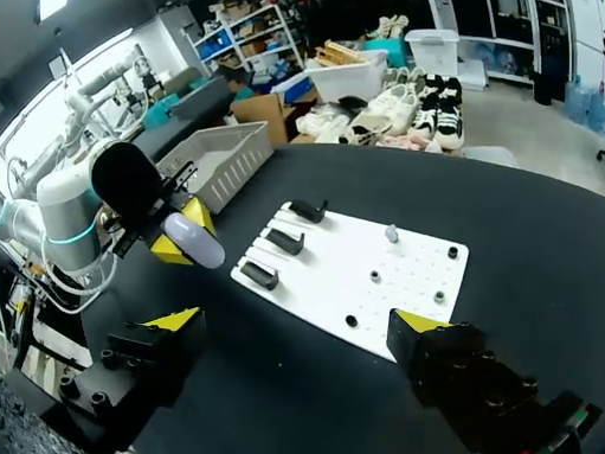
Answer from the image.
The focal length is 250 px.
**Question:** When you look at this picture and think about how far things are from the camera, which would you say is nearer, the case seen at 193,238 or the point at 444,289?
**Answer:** The case seen at 193,238 is nearer the lens.

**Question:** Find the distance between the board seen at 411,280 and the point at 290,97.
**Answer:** Roughly 2.169 metres in a straight line.

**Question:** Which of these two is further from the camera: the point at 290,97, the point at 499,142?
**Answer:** The point at 290,97 is deeper.

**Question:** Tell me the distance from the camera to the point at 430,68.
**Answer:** I'd estimate 1.027 metres.

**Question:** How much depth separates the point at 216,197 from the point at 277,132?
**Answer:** Depth difference is 1.114 metres.

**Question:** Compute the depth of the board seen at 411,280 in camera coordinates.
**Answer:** Somewhere near 0.265 metres.

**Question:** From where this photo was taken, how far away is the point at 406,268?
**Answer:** Close to 0.277 metres.

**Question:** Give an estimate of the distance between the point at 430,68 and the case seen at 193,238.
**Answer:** 1.447 metres

